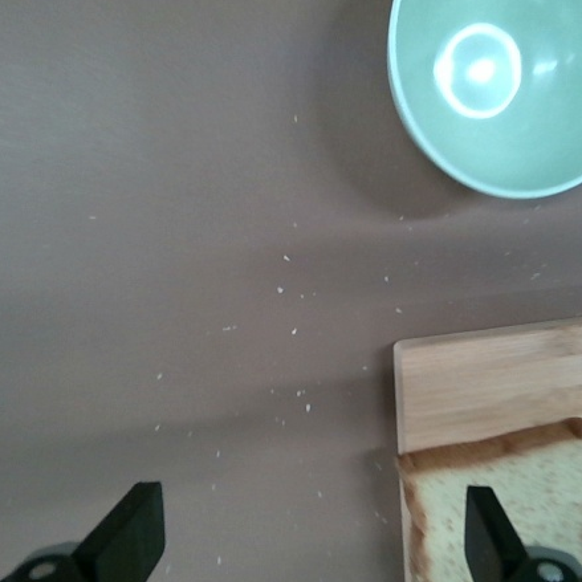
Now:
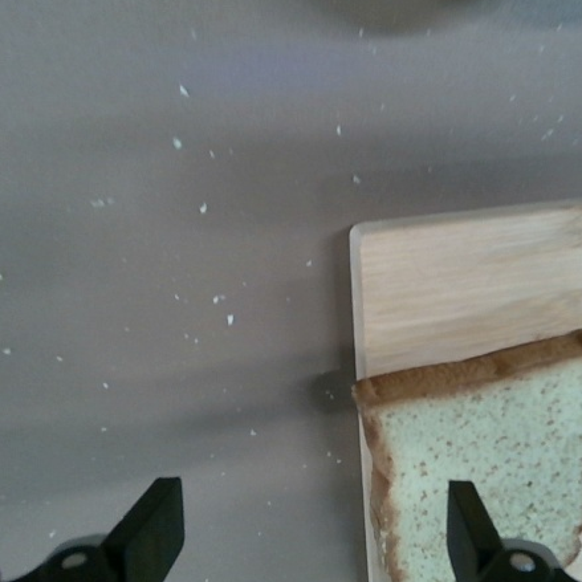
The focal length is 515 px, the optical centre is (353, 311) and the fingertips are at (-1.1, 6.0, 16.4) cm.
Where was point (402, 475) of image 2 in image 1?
[433, 529]
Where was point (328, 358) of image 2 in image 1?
[377, 438]
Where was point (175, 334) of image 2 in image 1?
[269, 418]
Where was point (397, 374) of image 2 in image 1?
[428, 450]
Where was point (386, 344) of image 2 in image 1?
[420, 427]
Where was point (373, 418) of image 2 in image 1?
[410, 482]
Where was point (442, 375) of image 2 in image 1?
[462, 451]
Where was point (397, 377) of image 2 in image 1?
[428, 452]
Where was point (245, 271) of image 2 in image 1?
[320, 373]
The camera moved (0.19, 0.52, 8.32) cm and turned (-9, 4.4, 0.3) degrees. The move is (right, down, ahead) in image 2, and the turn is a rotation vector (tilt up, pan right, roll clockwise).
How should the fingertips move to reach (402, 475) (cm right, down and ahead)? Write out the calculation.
Same point in image 1: (433, 529)
Lens distortion: small
Without the rotation = (433, 529) rotated by (9, -4.4, -0.3) degrees = (391, 437)
Parallax in y = 437 - 475 = -38 px
Pixels from centre = 437 - 311 = 126 px
Depth = (focal length * move down - pixels from centre * move ahead) / parallax = (515 * 0.52 - 126 * 8.32) / (-38) = (267.8 - 1048.32) / (-38) = -780.52 / (-38) = 20.5 cm
Right of the camera = (x - centre x) * depth / focal length = (402 - 353) * 20.5 / 515 = 2.0 cm
Down from the camera = (y - centre y) * depth / focal length = (475 - 311) * 20.5 / 515 = 6.5 cm
From the fingertips = (right, down, depth) - fingertips = (2.0, 6.5, 20.5) - (-1.1, 6.0, 16.4) = (3.1, 0.5, 4.1) cm
Is that point where the fingertips would close? no
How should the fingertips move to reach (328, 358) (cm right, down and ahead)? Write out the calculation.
Same point in image 1: (377, 438)
Lens distortion: small
Without the rotation = (377, 438) rotated by (9, -4.4, -0.3) degrees = (338, 355)
Parallax in x = 338 - 328 = 10 px
Pixels from centre = 338 - 353 = -15 px
Depth = (focal length * move right - pixels from centre * move ahead) / parallax = (515 * 0.19 - (-15) * 8.32) / 10 = (97.85 - (-124.8)) / 10 = 222.65 / 10 = 22.3 cm
Right of the camera = (x - centre x) * depth / focal length = (328 - 353) * 22.3 / 515 = -1.1 cm
Down from the camera = (y - centre y) * depth / focal length = (358 - 311) * 22.3 / 515 = 2.0 cm
From the fingertips = (right, down, depth) - fingertips = (-1.1, 2.0, 22.3) - (-1.1, 6.0, 16.4) = (0.0, -4.0, 5.9) cm
Is that point where the fingertips would close? no
